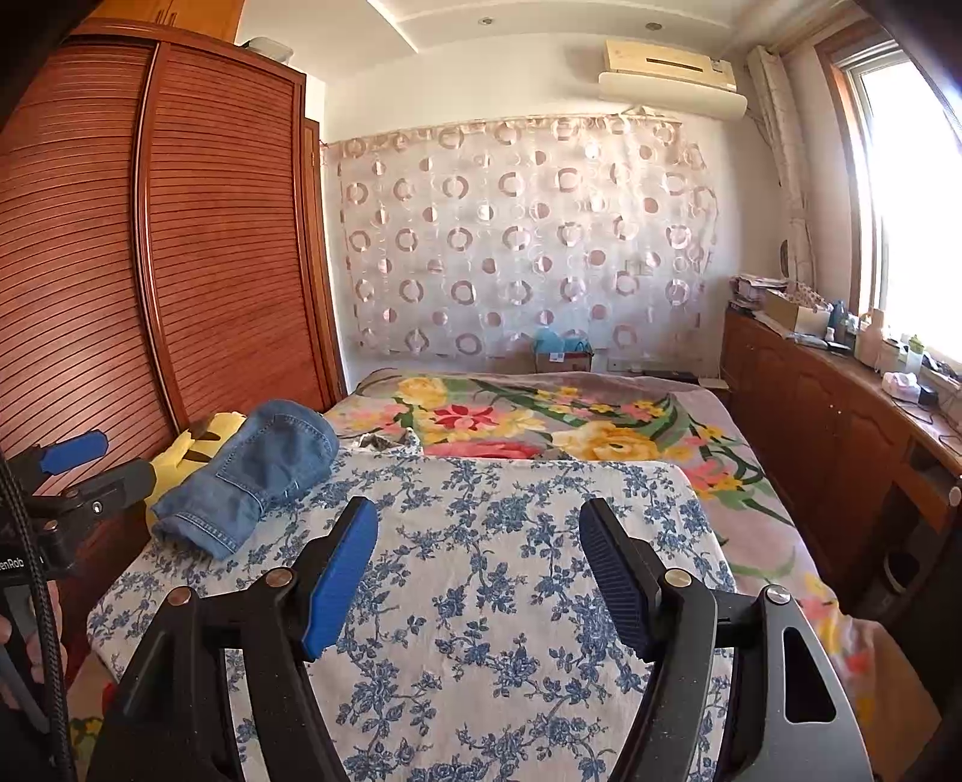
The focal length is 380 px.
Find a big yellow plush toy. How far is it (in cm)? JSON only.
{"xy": [192, 449], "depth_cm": 69.6}
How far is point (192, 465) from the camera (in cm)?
66.0
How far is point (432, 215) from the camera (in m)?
1.953
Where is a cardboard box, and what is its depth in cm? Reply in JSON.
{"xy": [559, 362], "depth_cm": 196.3}
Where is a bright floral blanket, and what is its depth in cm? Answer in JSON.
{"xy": [586, 416], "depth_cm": 125.5}
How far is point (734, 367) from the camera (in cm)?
174.3
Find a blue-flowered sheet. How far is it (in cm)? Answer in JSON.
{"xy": [479, 658], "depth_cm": 27.4}
